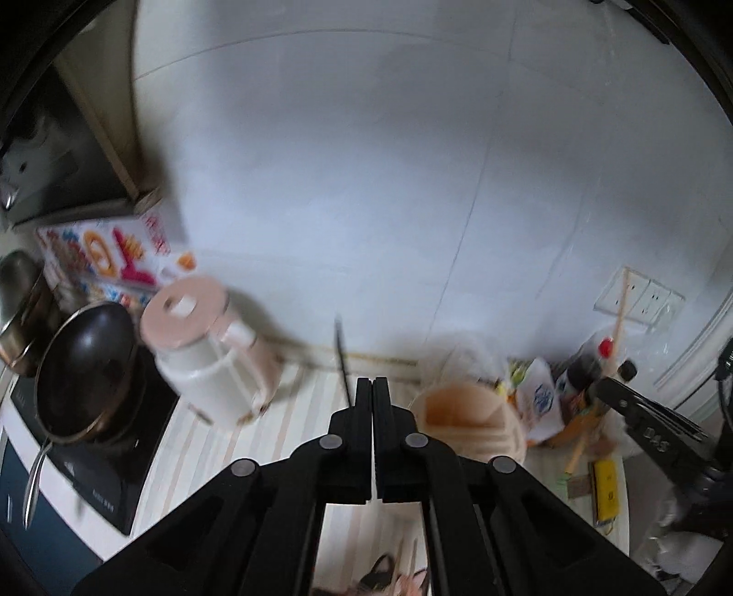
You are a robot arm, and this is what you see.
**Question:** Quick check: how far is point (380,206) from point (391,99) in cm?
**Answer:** 12.5 cm.

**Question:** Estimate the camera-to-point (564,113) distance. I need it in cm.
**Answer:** 18.5 cm.

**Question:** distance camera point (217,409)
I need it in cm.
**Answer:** 37.0 cm.

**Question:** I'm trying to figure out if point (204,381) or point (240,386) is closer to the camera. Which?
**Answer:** Point (204,381).

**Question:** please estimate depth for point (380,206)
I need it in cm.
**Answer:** 30.7 cm.

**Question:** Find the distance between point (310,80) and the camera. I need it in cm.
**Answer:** 20.8 cm.

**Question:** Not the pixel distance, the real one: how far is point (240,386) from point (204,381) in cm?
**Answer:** 6.2 cm.

